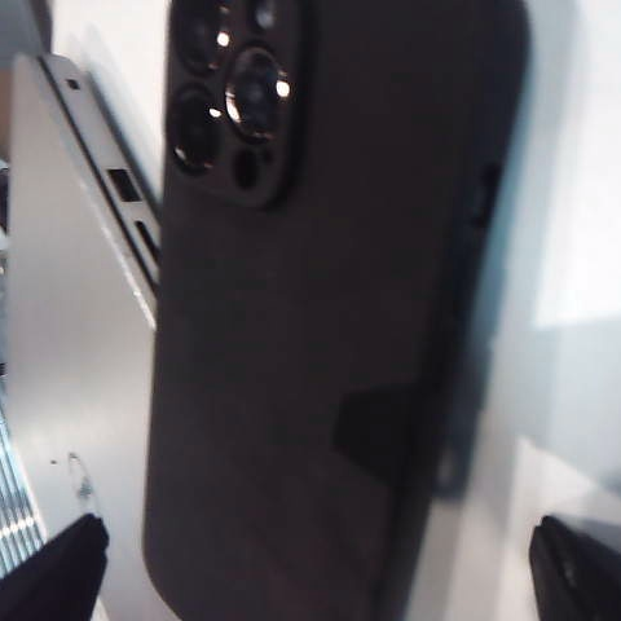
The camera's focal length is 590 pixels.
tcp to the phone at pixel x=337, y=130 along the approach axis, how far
approx. 0.039 m

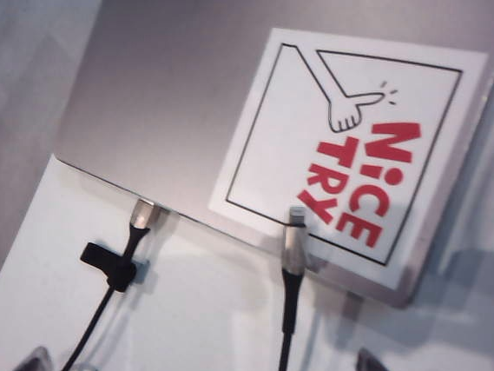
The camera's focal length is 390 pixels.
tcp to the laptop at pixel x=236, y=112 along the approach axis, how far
approx. 0.124 m

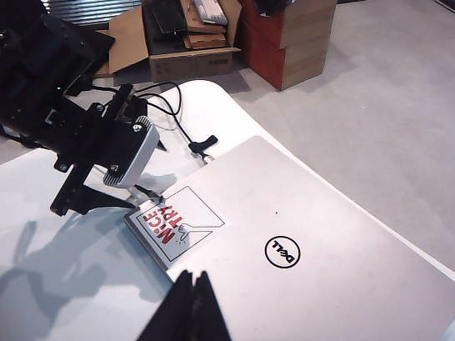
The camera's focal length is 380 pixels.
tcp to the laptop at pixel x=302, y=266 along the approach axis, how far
approx. 0.222 m

